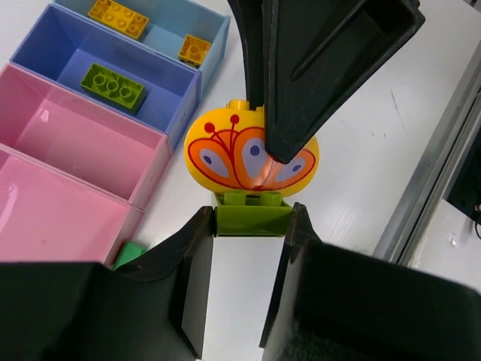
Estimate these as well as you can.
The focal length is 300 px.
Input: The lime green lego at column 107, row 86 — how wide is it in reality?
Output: 3.1 centimeters
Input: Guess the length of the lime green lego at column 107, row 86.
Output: 6.8 centimeters
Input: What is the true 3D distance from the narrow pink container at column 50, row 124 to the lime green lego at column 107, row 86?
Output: 8.1 centimeters
